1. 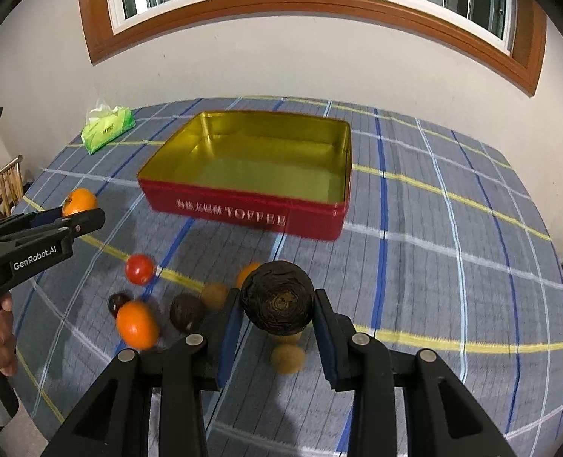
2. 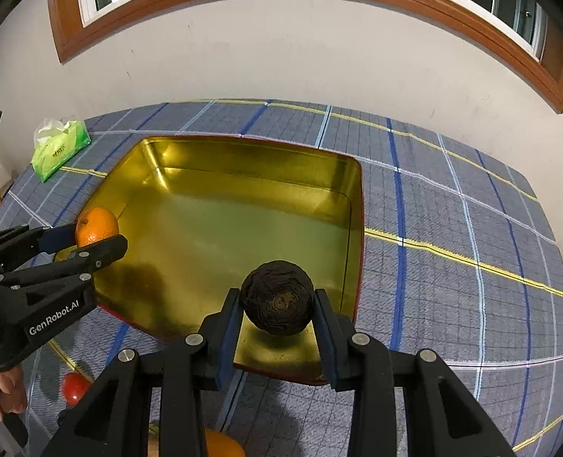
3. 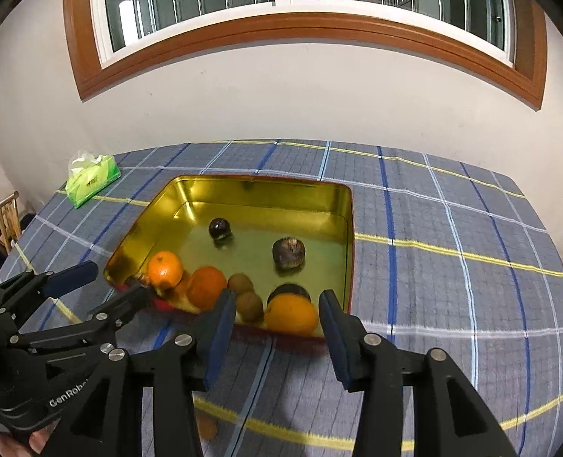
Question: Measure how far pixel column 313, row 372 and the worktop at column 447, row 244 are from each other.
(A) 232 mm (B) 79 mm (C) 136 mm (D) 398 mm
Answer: (A)

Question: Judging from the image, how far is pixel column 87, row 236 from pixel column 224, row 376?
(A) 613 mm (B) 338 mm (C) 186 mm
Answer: (B)

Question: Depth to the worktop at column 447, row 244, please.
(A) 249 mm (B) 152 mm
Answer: (A)

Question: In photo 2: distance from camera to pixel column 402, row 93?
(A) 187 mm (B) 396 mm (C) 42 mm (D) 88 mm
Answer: (B)

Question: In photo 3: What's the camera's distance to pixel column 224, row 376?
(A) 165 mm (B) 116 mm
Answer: (A)

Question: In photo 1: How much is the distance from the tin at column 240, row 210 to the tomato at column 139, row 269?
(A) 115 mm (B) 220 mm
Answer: (A)

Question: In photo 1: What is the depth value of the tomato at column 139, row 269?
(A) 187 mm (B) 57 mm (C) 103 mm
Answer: (A)

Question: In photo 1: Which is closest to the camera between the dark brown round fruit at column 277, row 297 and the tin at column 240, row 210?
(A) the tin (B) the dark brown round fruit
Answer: (B)

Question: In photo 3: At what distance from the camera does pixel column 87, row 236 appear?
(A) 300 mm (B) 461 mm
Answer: (A)

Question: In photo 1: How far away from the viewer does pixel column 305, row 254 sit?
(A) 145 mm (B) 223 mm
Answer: (B)

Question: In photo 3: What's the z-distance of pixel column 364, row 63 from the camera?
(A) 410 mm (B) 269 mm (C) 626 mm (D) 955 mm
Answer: (A)

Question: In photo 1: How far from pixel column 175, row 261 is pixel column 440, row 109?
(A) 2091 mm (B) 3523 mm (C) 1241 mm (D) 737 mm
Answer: (D)

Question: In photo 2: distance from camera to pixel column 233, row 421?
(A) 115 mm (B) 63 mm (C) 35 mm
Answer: (A)

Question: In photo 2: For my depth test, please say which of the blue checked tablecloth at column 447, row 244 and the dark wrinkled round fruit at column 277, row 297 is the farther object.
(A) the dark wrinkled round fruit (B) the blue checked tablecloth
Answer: (B)

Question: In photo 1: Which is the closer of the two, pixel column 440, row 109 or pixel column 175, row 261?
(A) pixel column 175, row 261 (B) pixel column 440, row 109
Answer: (A)

